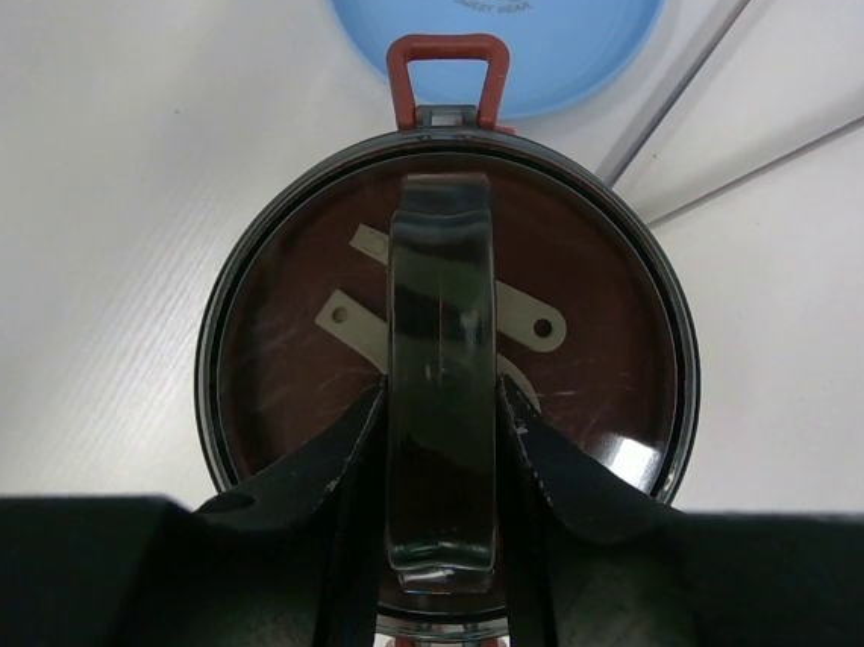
Q1. What advance is still needed to bring the fingertips level with the light-blue plate @ (572, 0) (centimetres)? Roughly is fine. Digits only.
A1. 28

Q2. Which side would I find the light-blue plate @ (572, 0) on relative to my fingers, left or right?
A2. right

